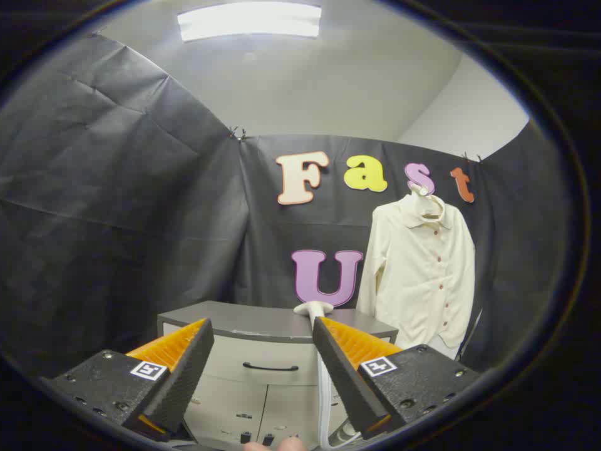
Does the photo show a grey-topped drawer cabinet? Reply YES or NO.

YES

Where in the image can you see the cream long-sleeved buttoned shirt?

x=422, y=269

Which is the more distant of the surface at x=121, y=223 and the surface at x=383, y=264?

I'd go with the surface at x=383, y=264.

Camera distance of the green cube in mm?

This photo doesn't show any green cube.

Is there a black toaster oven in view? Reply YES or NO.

NO

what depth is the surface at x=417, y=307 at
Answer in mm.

It's roughly 476mm from the lens.

